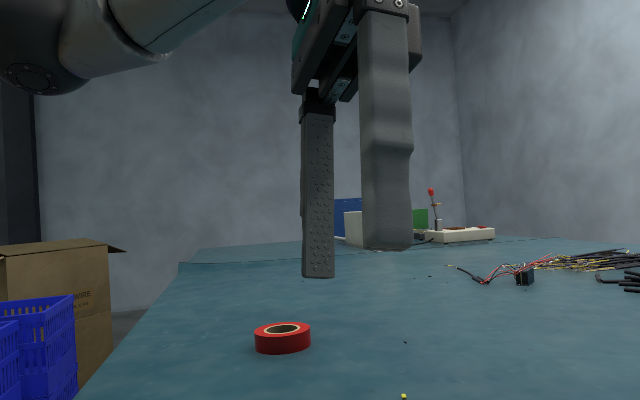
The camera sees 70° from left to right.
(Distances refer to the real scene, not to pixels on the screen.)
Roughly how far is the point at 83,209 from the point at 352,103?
315.7 cm

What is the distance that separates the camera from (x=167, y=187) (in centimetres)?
488.6

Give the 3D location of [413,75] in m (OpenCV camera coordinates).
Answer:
(1.136, -1.513, 5.516)

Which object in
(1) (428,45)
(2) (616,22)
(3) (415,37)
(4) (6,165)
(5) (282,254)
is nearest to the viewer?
(3) (415,37)

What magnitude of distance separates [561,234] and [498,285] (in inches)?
146.37

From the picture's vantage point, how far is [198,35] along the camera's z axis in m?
5.013

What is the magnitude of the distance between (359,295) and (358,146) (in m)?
4.655

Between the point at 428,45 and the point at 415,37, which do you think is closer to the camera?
the point at 415,37

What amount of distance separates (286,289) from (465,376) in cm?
53.3

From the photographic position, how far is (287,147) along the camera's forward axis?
5.168 meters

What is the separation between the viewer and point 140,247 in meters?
4.808

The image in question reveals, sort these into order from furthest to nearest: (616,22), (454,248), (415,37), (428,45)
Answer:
(428,45) → (616,22) → (454,248) → (415,37)

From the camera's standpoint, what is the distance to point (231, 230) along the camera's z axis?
16.425 ft

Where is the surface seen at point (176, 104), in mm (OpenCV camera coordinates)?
(-1561, -1039, 4938)

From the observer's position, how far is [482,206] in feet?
17.090

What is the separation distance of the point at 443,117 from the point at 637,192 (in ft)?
8.632

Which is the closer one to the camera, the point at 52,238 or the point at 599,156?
the point at 599,156

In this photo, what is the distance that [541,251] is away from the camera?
1204 millimetres

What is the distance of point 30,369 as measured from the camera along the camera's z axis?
1629mm

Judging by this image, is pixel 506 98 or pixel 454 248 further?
pixel 506 98

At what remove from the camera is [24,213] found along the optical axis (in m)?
4.488

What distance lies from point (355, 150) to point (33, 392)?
13.693 ft

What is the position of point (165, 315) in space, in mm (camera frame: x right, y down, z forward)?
(-243, 182, 715)
